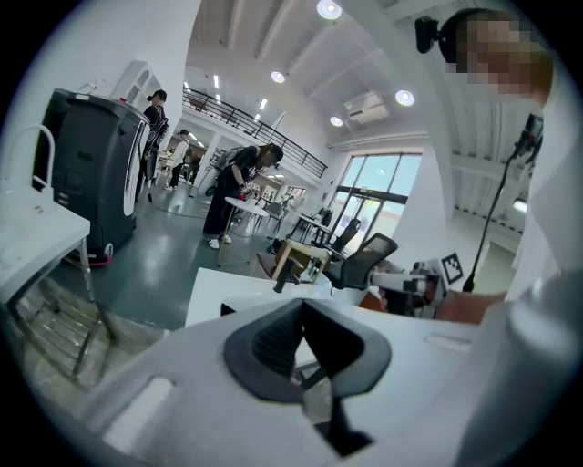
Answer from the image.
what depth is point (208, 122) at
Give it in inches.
Roughly 152.6in.
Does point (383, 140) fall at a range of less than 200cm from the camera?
No
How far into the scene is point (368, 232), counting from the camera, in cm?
About 455.3cm.
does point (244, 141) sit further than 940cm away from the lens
No
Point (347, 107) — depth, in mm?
I'd estimate 3918mm.
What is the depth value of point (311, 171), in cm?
Roughly 642.3cm from the viewpoint.
